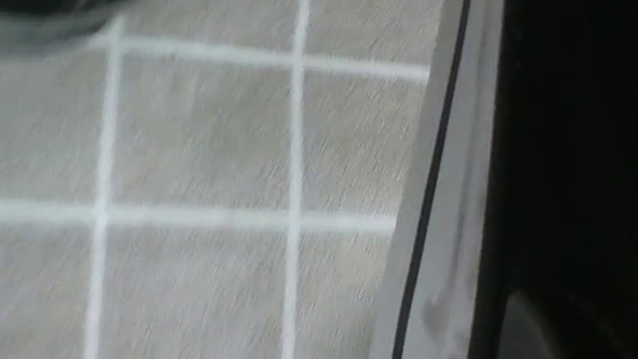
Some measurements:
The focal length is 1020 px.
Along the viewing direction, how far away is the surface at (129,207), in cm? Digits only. 24.1
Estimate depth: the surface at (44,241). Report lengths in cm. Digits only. 23.3
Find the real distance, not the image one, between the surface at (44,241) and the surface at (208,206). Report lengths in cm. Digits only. 4.1
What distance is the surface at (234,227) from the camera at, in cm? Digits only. 25.2
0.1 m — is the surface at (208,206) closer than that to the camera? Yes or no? No
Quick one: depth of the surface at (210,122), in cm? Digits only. 25.1
